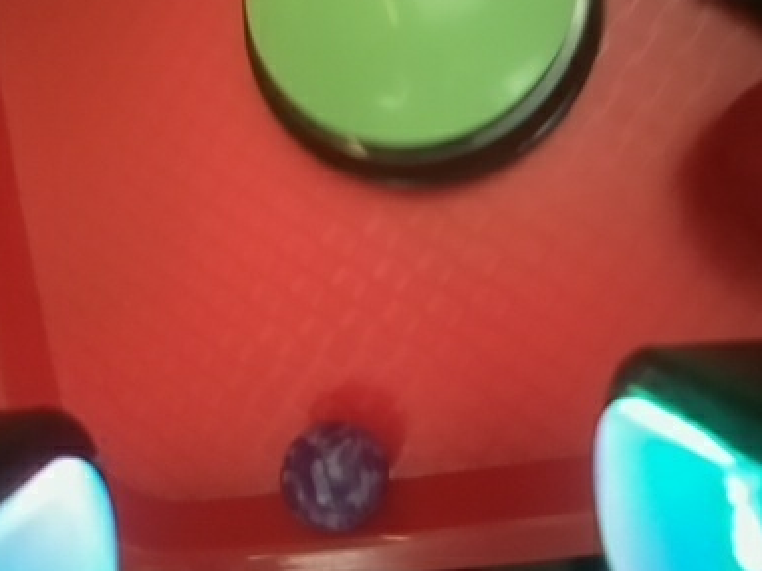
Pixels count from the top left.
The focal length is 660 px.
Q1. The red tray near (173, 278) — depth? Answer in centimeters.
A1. 18.1

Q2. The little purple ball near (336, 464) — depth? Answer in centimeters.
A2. 15.2

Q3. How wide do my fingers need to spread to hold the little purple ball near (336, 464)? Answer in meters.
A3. 0.024

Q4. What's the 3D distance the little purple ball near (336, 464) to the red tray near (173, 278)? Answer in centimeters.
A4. 6.8

